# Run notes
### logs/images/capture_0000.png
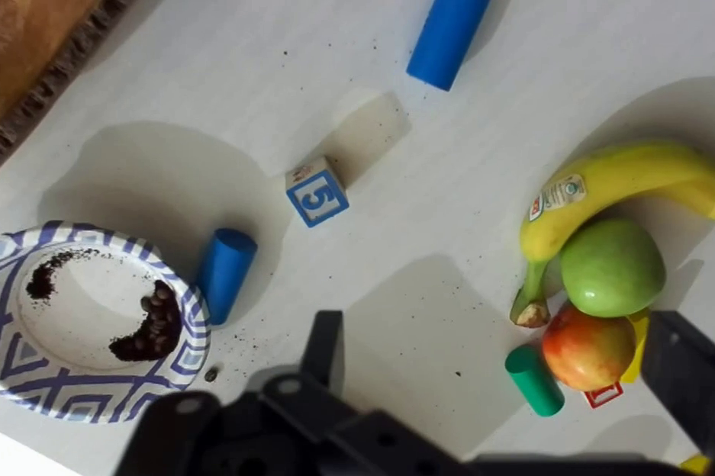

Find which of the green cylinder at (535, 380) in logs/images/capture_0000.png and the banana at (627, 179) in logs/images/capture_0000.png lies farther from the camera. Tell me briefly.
I think the green cylinder.
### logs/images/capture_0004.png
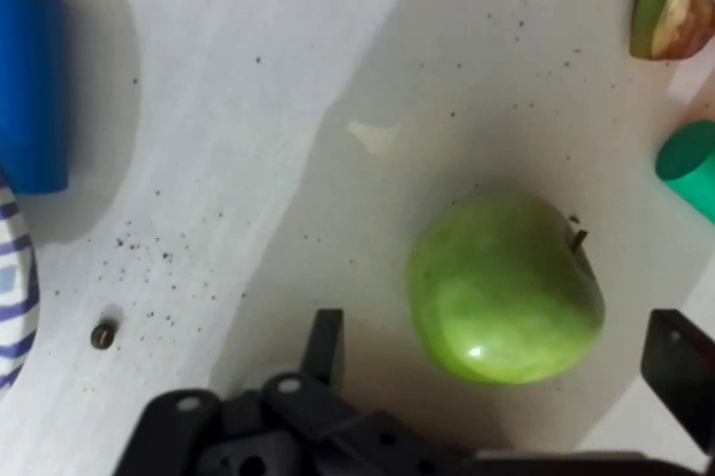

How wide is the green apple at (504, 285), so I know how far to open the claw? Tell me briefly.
About 0.069 m across.
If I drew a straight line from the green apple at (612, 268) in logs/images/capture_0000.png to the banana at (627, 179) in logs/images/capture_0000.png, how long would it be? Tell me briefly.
~0.060 m
